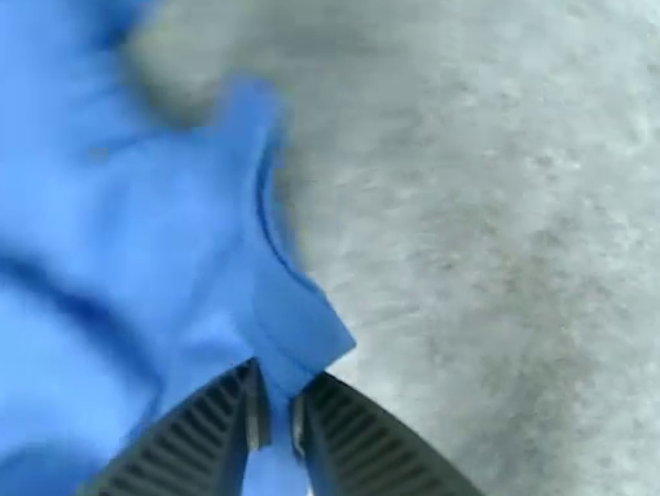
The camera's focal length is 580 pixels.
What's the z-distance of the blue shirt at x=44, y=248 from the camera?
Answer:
20.3 cm.
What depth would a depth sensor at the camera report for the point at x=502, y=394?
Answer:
22.9 cm.
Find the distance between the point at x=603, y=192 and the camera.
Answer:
20.8 cm.
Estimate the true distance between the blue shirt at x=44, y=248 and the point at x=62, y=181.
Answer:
2.5 cm.
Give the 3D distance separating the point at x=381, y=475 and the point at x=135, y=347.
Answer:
14.1 cm.
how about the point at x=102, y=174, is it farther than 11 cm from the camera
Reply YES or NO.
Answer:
YES.
